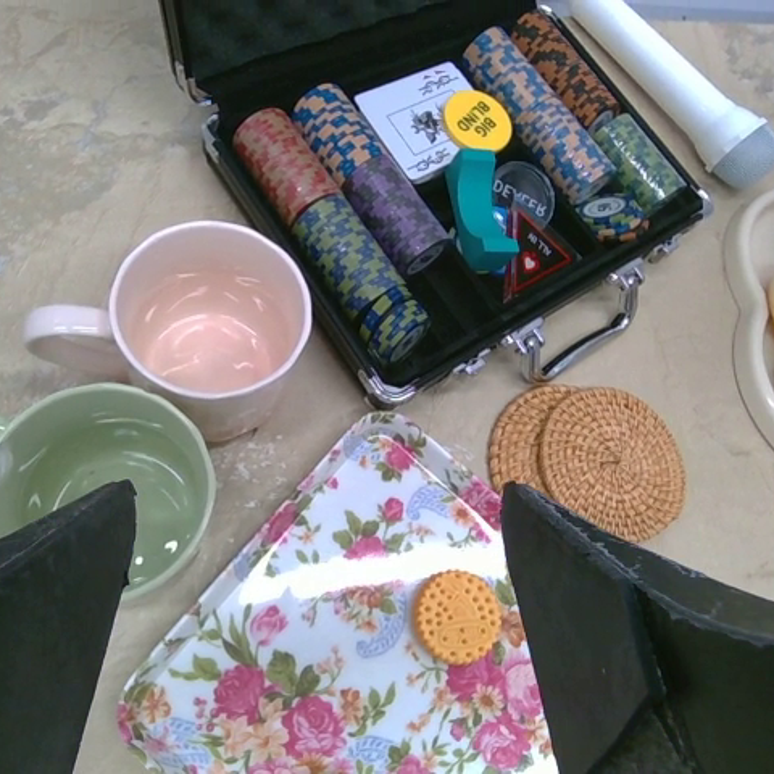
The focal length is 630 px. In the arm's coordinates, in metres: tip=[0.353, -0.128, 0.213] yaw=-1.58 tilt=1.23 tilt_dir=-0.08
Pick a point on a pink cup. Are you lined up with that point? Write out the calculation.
Pink cup: at (205, 323)
Going straight down, the gripper lands at: (257, 575)
Error right in the image ≈ -0.038 m
Error up in the image ≈ 0.137 m
Image right, in the arm's axes = (cos(yaw), sin(yaw)) = (cos(-1.58), sin(-1.58)) = (-0.009, -1.000)
Image up, in the arm's axes = (-sin(yaw), cos(yaw)) = (1.000, -0.009)
Move = error right · image right + error up · image up = -0.038 · (-0.009, -1.000) + 0.137 · (1.000, -0.009) = (0.137, 0.037) m
Goal = tip + move = (0.353, -0.128) + (0.137, 0.037) = (0.490, -0.091) m
Length of the move = √(0.137² + 0.037²) = 0.142 m
Lined up (within 0.02 m)? 0.142 ≥ 0.02, so no
